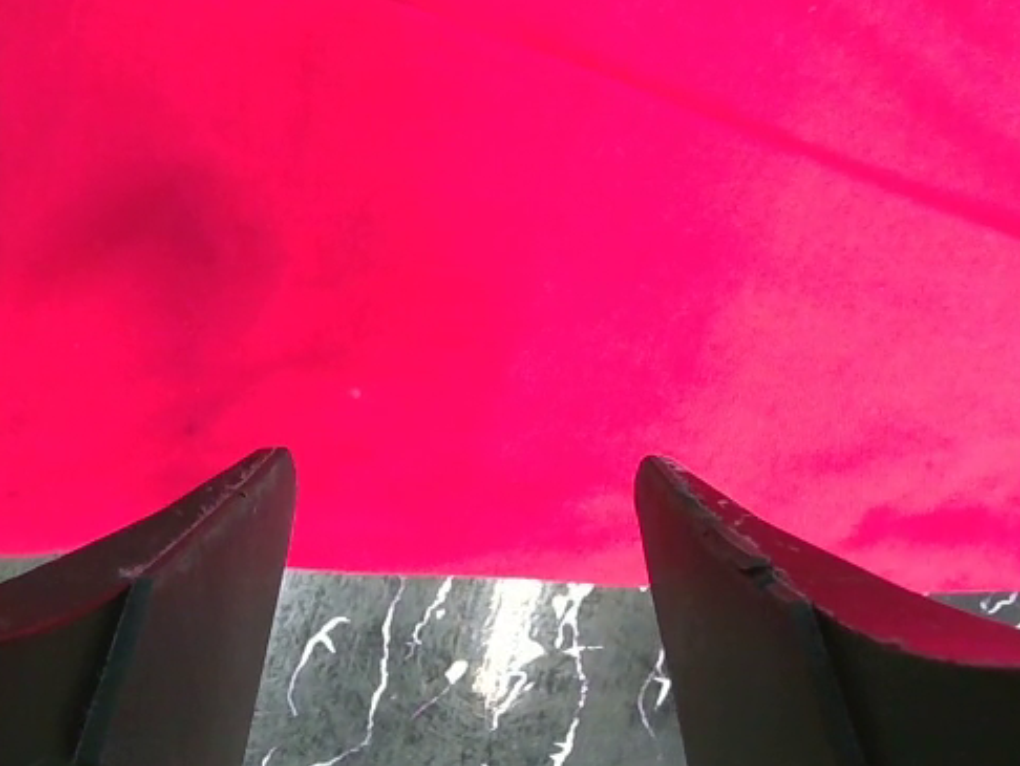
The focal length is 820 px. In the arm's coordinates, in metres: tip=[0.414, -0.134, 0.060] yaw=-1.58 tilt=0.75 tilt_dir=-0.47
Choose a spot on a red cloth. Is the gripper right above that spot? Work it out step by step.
Red cloth: at (483, 185)
Spot straight below the gripper: (394, 421)
Error right in the image: about 0.021 m
Error up in the image: about 0.053 m
Image right, in the arm's axes = (cos(yaw), sin(yaw)) = (cos(-1.58), sin(-1.58)) = (-0.009, -1.000)
Image up, in the arm's axes = (-sin(yaw), cos(yaw)) = (1.000, -0.009)
Move = error right * image right + error up * image up = 0.021 * (-0.009, -1.000) + 0.053 * (1.000, -0.009) = (0.053, -0.021) m
Target = tip + move = (0.414, -0.134) + (0.053, -0.021) = (0.467, -0.155) m
Length of the move = sqrt(0.053^2 + (-0.021)^2) = 0.057 m
Lined up (within 0.02 m)? 0.057 >= 0.02, so no
